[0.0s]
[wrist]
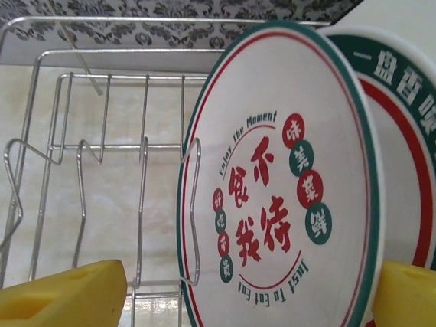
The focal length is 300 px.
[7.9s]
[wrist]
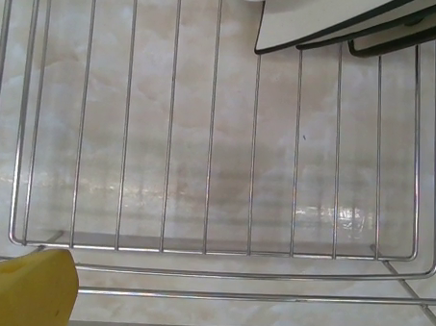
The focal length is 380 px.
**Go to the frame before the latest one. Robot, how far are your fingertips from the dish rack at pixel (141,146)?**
approx 0.193 meters

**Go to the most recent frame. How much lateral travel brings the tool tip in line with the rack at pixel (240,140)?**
0.014 meters left or so.

